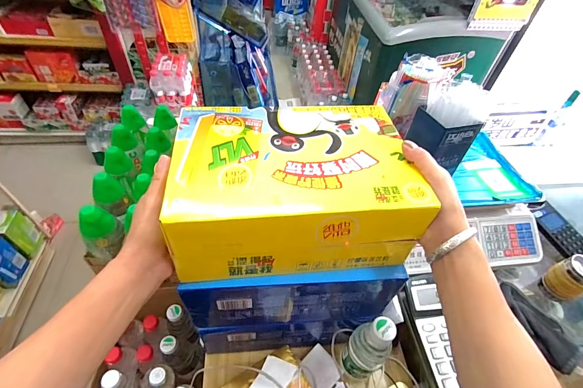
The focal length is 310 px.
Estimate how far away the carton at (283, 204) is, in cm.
37.7
